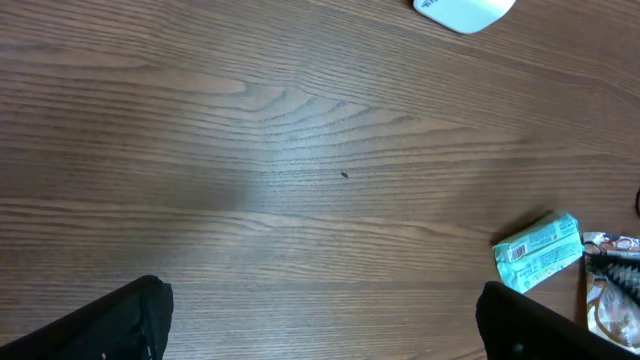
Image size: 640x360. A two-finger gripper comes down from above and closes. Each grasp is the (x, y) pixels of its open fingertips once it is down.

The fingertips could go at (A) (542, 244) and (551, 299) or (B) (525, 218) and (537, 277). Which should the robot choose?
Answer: B

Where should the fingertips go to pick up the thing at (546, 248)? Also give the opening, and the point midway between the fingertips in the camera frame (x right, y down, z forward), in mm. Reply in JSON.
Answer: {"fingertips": [[510, 229], [516, 287]], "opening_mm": 84, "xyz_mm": [255, 104, 428]}

